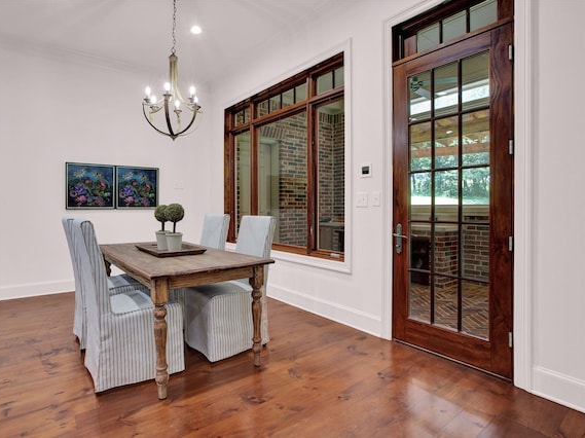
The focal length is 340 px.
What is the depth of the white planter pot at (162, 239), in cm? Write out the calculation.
Edge pixels: (161, 230), (161, 250)
Physical size ≈ 15.5 cm
Size in the image = 250 − 230 = 20 px
Distance from the camera = focal length × physical size ÷ size in the image = 340 × 15.5 ÷ 20 = 263.5 cm
